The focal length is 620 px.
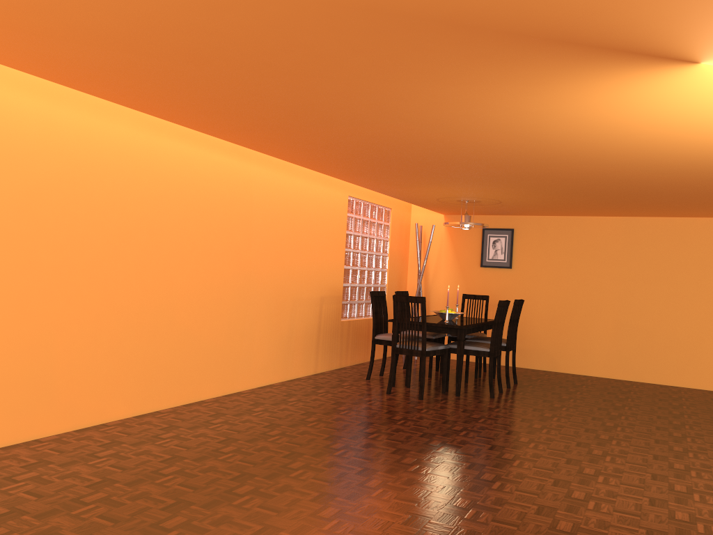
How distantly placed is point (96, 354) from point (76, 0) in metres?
2.21

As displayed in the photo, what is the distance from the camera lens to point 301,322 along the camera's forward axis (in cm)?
545

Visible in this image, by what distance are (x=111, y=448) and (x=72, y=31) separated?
201cm

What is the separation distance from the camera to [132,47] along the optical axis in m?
2.21

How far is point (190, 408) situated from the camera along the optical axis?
4.07 metres

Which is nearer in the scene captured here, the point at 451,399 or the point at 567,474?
the point at 567,474

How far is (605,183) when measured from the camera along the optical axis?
451cm

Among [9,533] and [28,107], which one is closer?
[9,533]

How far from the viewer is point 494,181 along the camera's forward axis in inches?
185

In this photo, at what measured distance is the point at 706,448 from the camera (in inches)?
150

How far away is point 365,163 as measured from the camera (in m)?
4.26

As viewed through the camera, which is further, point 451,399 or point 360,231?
point 360,231

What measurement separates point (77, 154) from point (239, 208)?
1422 millimetres

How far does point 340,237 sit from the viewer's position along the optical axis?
6.01 metres

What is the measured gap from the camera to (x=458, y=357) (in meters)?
5.02

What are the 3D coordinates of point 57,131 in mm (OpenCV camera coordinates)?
(-1557, -709, 3214)

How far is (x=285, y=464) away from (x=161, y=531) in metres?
0.90

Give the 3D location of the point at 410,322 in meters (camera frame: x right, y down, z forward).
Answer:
(0.45, 0.46, 5.19)

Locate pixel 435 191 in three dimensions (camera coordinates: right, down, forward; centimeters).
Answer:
(70, -67, 543)

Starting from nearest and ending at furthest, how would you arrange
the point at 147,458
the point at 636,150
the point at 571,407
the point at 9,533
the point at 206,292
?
the point at 9,533 < the point at 147,458 < the point at 636,150 < the point at 206,292 < the point at 571,407

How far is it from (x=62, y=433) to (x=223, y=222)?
1769 mm

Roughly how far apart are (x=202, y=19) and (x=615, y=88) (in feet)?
5.00

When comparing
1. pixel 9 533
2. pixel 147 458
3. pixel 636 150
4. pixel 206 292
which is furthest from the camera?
pixel 206 292
